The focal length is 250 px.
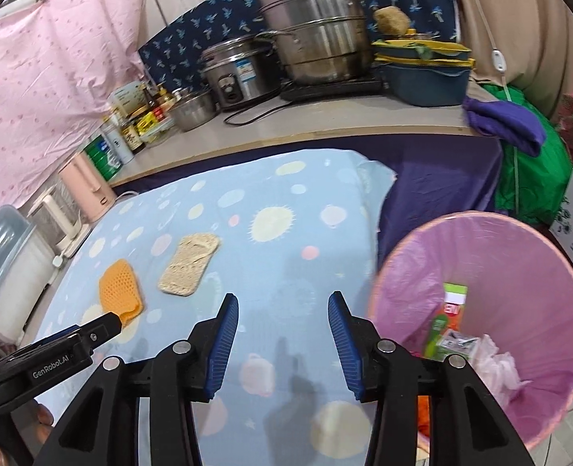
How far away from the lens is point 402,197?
0.581m

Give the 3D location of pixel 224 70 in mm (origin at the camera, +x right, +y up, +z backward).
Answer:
(-202, 538, -669)

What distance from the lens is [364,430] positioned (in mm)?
138

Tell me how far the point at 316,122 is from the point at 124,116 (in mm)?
962

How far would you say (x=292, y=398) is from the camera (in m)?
0.172

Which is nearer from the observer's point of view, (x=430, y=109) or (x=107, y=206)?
(x=430, y=109)

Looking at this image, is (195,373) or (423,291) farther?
(423,291)

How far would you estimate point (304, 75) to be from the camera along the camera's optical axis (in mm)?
572

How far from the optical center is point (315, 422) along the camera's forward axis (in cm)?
15.3

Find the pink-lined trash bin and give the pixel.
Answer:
(520,258)

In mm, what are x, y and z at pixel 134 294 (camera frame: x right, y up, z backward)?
(-209, -84, -286)

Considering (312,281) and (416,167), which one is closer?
(312,281)

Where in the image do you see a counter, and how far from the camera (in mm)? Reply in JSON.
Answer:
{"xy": [341, 127], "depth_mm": 427}

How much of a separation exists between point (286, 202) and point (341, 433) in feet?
0.960

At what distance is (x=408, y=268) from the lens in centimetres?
21.2

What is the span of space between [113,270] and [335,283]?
344mm

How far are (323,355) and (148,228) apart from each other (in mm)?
400

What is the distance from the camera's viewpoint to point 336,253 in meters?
0.271

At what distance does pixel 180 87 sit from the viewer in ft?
3.485
